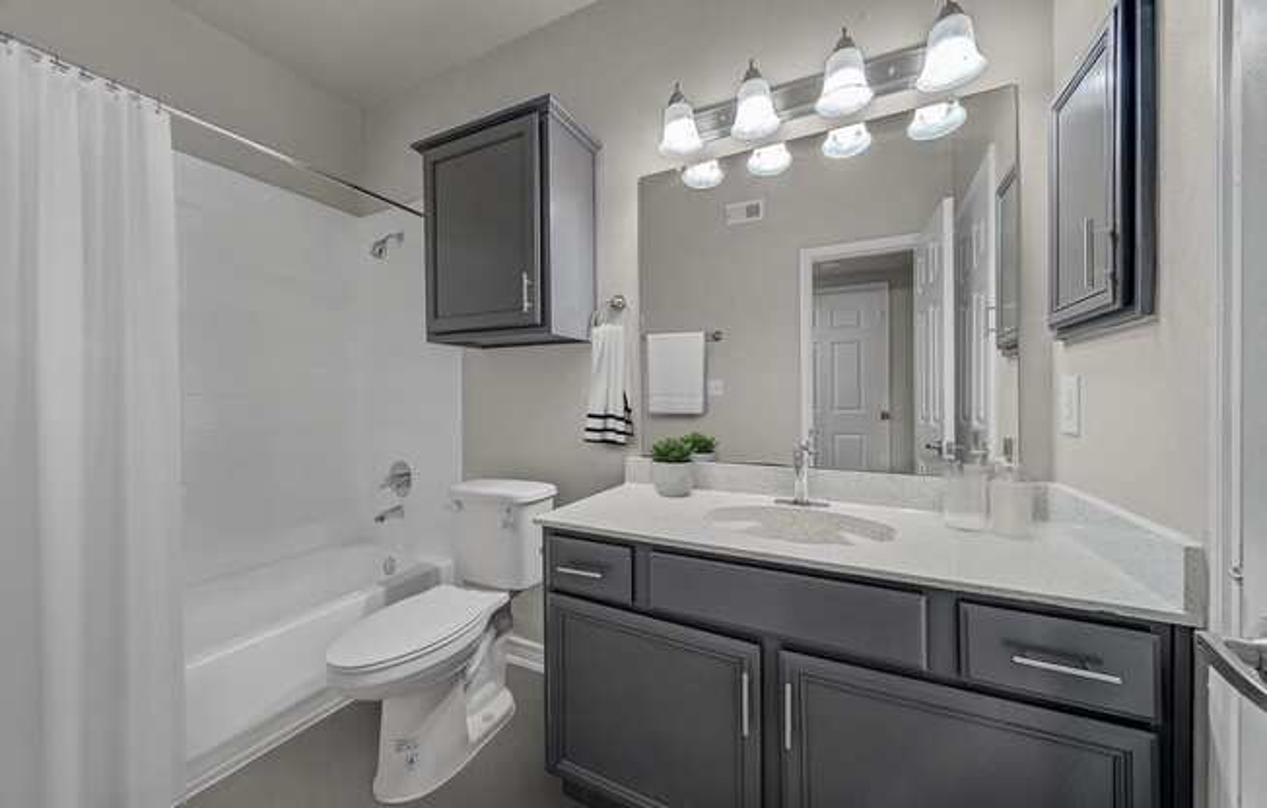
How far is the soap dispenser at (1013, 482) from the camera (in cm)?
114.1
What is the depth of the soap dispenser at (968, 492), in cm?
120.7
